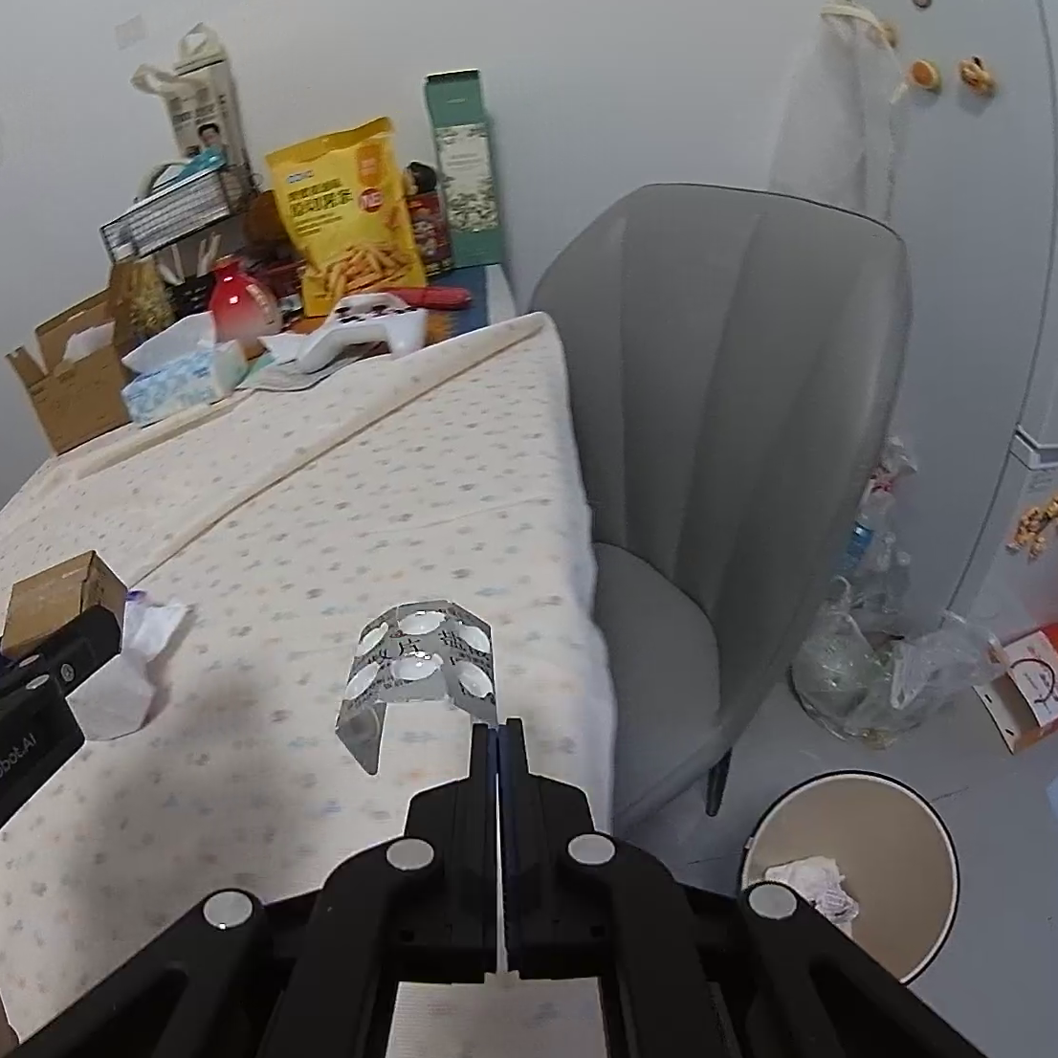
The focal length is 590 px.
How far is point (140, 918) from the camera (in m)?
0.20
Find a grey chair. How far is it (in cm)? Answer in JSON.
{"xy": [738, 387], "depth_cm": 52.8}
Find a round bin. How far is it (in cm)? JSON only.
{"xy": [853, 862], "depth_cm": 56.3}
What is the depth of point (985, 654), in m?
0.71
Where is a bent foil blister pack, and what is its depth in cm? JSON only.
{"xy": [422, 669], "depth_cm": 13.2}
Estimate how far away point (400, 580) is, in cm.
33.7
